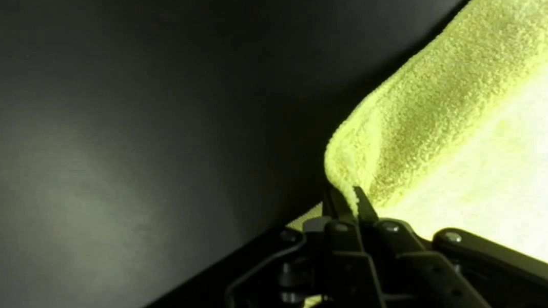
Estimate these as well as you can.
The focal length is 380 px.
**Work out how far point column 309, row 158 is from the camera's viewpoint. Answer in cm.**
I'd estimate 23 cm.

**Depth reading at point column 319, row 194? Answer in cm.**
About 24 cm.

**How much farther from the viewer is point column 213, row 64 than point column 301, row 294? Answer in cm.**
9 cm.

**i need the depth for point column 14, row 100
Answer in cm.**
21 cm, roughly.

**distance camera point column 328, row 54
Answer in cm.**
Close to 21 cm.

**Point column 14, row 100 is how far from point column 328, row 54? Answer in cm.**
About 18 cm.

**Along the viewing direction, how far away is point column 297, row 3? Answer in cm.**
It's roughly 20 cm from the lens.

